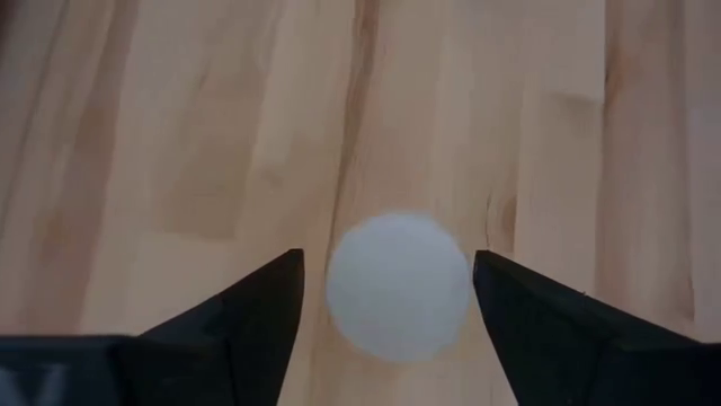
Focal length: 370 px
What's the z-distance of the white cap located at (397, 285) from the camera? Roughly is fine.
4 inches
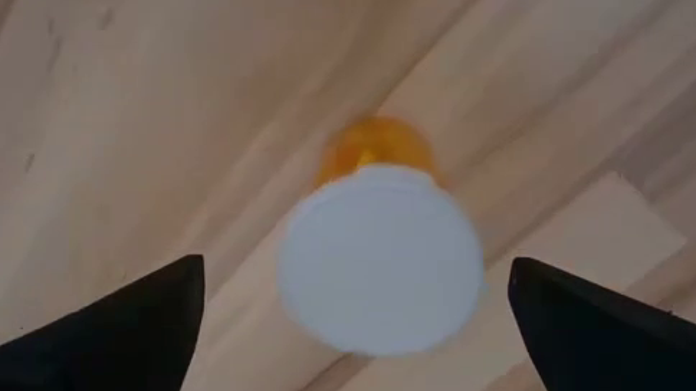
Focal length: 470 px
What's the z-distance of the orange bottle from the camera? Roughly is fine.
4 inches
